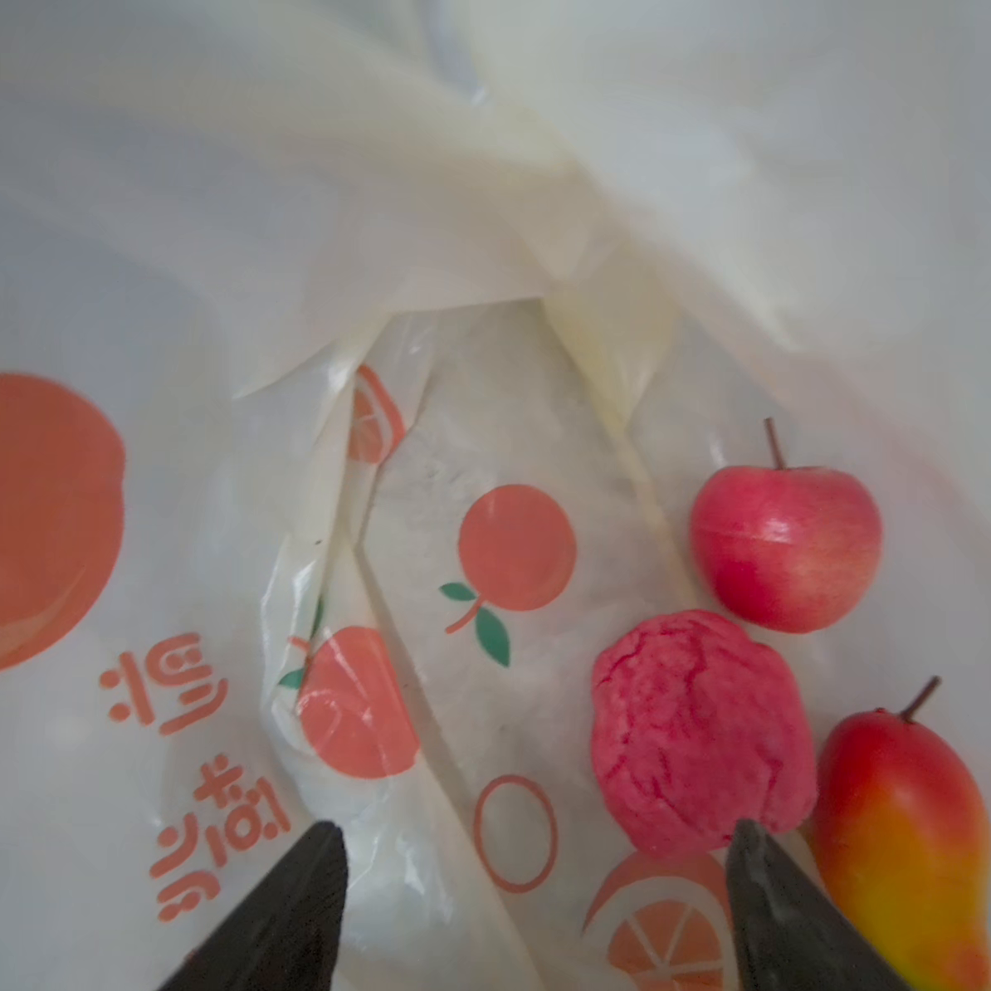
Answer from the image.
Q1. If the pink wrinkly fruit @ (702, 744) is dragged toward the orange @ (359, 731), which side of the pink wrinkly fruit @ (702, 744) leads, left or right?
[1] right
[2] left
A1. 2

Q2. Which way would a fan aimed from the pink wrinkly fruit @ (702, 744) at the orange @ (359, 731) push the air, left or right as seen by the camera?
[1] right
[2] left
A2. 2

